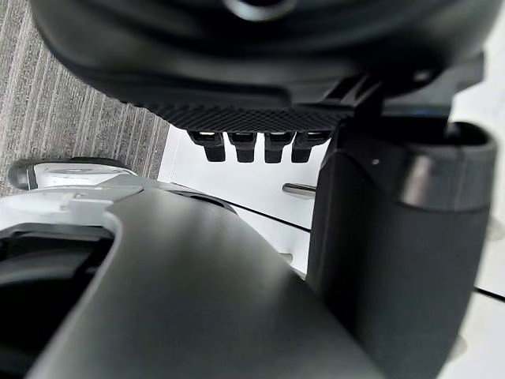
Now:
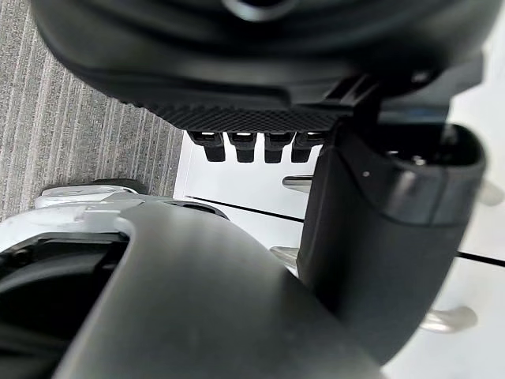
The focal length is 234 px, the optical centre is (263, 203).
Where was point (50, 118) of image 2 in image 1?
[25, 85]
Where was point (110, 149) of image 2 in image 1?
[90, 125]
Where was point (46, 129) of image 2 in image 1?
[21, 98]
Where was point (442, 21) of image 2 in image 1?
on the gripper
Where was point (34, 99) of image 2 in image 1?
[8, 62]
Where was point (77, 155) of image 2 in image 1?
[54, 129]
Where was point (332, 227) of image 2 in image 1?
moved
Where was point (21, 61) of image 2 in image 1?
out of view
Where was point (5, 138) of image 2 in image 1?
out of view
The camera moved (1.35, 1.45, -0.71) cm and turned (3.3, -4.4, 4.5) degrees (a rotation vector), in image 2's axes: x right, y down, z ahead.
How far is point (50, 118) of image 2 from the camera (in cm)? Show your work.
Match in image 1: (25, 85)
Lens distortion: too large to triangulate
Depth ~ 44.3 cm
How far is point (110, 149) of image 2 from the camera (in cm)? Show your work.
Match in image 1: (90, 125)
Lens distortion: small
With the camera's turn undone = (90, 125) rotated by (-3.3, 4.4, -4.5) degrees = (114, 155)
Parallax in y = 155 - 149 = 6 px, too small to triangulate
Depth ~ 50.3 cm
